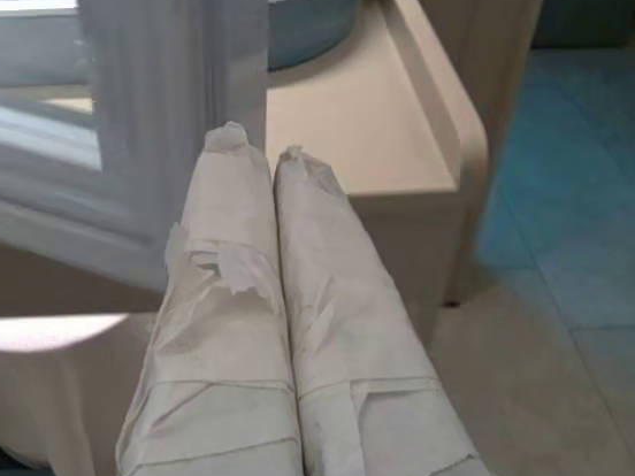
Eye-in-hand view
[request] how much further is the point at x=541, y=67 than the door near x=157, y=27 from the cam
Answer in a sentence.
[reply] Depth difference is 6 feet.
